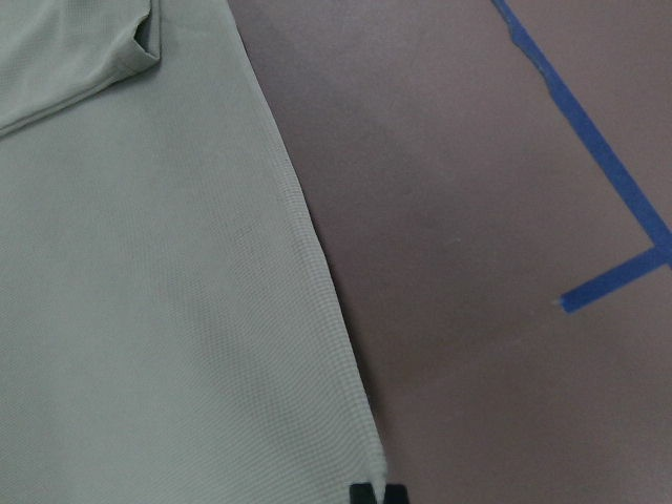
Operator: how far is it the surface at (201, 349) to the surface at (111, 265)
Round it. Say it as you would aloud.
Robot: four inches
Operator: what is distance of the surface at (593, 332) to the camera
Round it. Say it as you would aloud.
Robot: ten inches
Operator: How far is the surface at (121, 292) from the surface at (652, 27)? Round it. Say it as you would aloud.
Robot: thirteen inches
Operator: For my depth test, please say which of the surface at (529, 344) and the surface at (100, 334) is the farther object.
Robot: the surface at (100, 334)
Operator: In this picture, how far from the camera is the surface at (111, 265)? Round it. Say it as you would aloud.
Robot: twelve inches
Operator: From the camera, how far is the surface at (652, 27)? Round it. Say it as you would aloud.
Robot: ten inches
